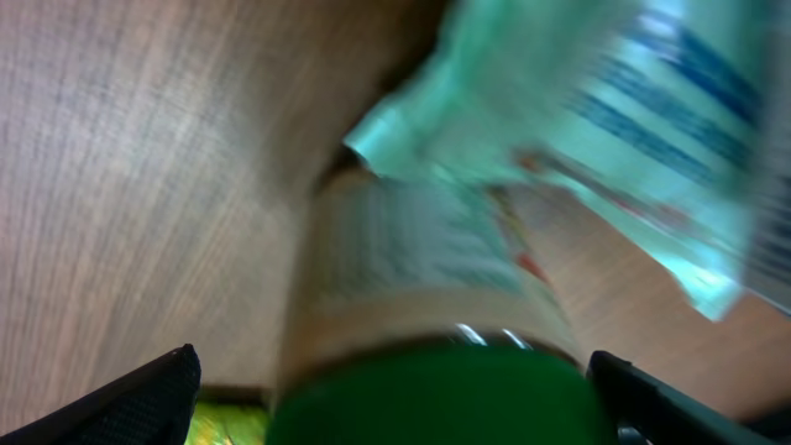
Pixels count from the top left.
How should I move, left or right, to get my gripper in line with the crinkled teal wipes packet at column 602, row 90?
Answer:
My answer: right.
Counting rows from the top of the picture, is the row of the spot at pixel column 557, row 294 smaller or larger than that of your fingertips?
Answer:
The row number is smaller for the spot at pixel column 557, row 294.
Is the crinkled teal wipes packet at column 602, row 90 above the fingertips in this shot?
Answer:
Yes.
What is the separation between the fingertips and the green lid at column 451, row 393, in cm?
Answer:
Around 3.5 centimetres to the green lid at column 451, row 393.
